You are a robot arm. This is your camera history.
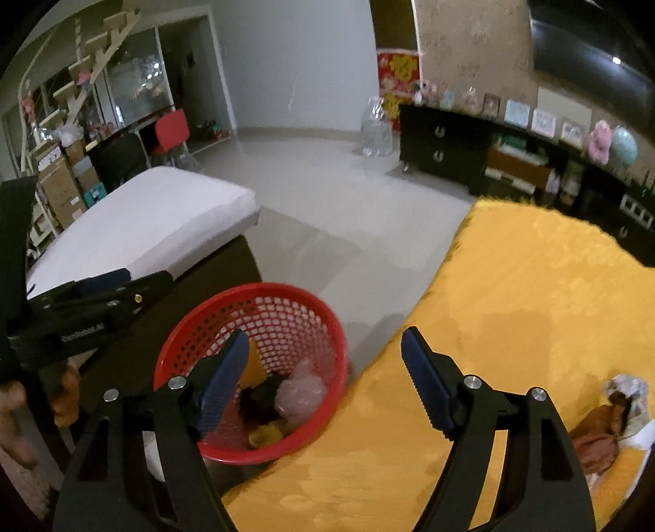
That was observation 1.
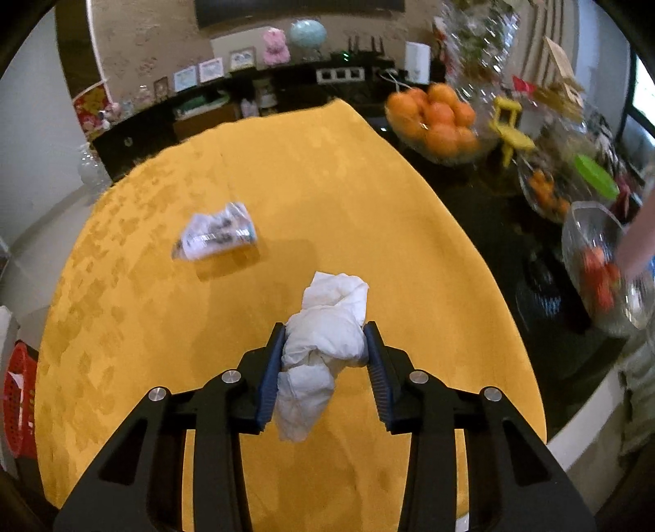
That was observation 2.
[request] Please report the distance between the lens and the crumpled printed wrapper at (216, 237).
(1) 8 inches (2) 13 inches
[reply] 1
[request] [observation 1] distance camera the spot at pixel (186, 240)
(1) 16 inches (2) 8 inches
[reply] 1
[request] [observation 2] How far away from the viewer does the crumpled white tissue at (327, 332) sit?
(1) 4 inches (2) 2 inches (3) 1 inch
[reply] 1
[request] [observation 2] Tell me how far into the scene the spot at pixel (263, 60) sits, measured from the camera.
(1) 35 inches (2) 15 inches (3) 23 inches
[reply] 1
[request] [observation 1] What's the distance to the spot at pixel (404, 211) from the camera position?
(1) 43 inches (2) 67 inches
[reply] 1
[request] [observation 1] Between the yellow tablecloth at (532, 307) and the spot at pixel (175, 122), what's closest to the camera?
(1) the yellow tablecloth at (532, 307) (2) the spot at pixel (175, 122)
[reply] 1
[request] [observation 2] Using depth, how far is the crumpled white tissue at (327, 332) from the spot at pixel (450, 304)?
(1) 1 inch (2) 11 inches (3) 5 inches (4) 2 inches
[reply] 3
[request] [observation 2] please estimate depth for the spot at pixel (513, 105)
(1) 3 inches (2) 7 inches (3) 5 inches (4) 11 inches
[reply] 4
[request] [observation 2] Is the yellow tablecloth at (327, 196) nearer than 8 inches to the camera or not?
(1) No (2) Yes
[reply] 1
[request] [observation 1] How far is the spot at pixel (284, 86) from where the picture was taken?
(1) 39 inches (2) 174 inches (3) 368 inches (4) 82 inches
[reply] 4
